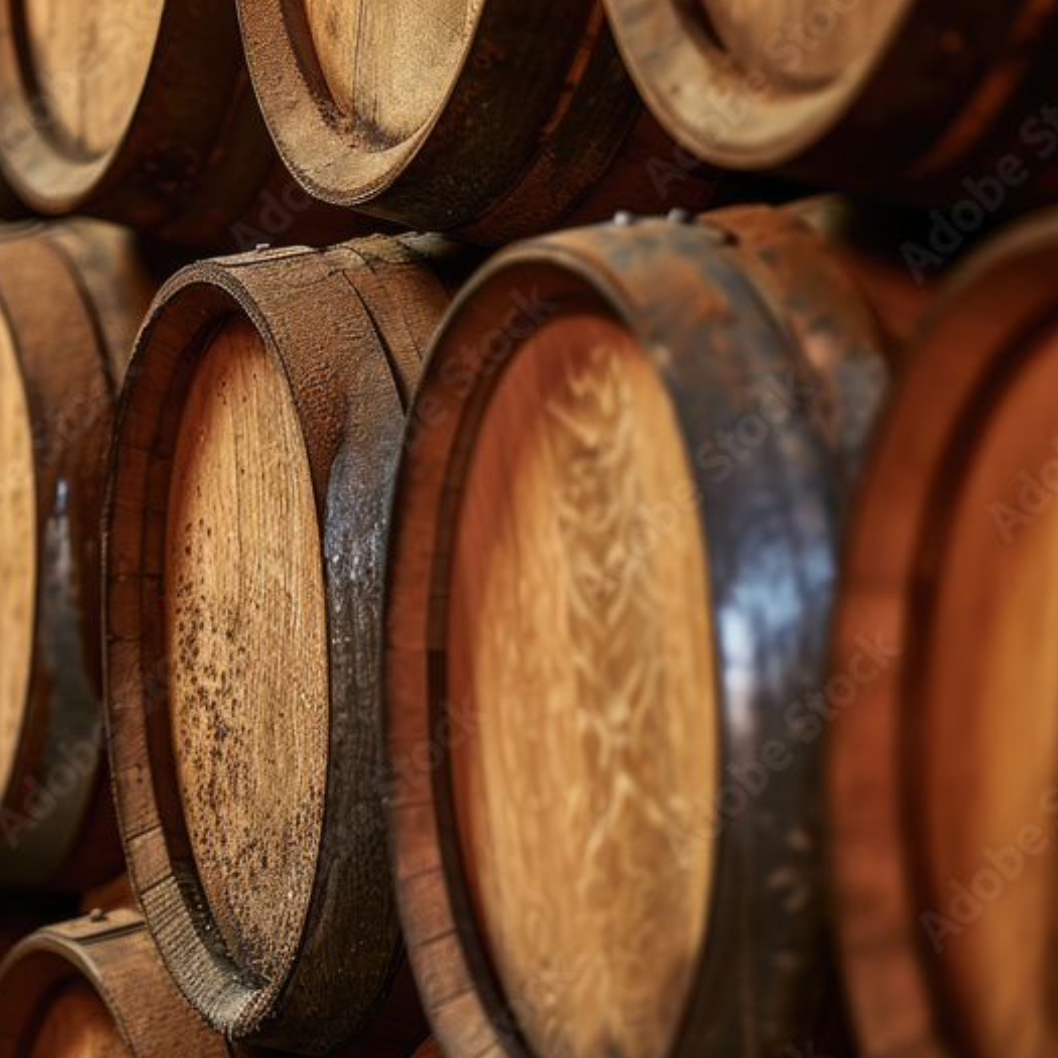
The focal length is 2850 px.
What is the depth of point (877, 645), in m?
1.459
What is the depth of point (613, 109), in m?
1.847
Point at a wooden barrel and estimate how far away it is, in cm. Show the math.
Position in the image: (269, 631)
Endpoints: (262, 1042), (275, 250)
Size in pixels = sqrt((275 - 262)^2 + (1042 - 250)^2) = 792 px
Physical size ≈ 57.0 cm
Distance = focal length * physical size / size in pixels = 2850 * 57.0 / 792 = 205.1 cm
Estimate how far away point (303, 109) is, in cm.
200.3
